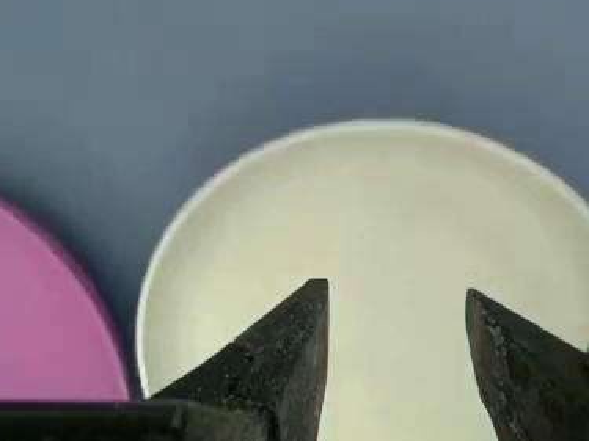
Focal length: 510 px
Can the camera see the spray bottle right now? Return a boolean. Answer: false
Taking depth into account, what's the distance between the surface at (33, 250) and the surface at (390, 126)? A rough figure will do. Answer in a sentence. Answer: Measured in 3D, the distance from the surface at (33, 250) to the surface at (390, 126) is 0.17 meters.
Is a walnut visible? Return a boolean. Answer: false
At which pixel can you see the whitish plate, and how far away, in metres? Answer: (390, 261), 0.21 meters
